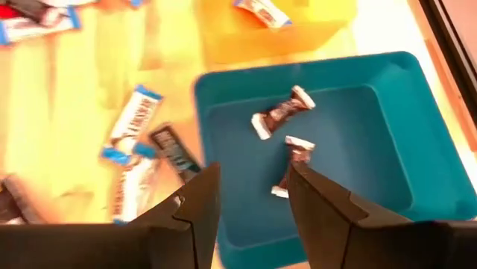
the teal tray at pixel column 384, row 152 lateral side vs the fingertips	Right
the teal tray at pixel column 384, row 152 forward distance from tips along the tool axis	7.2in
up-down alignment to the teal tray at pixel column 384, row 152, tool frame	3.0in down
